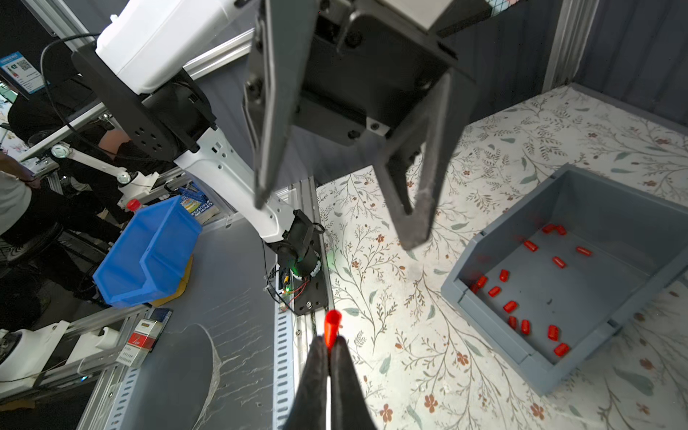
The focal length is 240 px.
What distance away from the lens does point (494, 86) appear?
2.259 feet

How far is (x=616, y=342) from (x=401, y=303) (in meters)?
0.270

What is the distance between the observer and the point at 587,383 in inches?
12.54

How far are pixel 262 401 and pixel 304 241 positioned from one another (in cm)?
26.2

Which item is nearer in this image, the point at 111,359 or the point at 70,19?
the point at 70,19

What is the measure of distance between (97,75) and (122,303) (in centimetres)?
54.3

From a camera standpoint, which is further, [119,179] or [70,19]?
[119,179]

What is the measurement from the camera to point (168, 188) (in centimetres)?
102.1

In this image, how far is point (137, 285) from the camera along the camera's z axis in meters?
0.604

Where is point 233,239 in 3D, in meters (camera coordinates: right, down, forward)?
(-0.330, 0.066, 0.709)

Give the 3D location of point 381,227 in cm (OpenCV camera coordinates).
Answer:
(8.4, 2.6, 56.4)

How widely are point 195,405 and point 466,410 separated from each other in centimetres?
45.9

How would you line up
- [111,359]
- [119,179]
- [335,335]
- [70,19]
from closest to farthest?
1. [335,335]
2. [70,19]
3. [111,359]
4. [119,179]

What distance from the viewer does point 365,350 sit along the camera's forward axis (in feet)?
1.363

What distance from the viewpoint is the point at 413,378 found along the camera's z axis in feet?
1.221

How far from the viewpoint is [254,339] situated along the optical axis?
48.8 centimetres

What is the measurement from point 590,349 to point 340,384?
1.045ft

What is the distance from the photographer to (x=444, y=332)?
1.306 feet

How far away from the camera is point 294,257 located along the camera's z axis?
44.7 centimetres

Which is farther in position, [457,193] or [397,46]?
[457,193]

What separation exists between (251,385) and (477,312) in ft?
1.296

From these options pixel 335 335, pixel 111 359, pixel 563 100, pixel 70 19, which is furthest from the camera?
pixel 563 100

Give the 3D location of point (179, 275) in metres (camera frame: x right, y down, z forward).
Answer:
(-0.412, 0.140, 0.592)
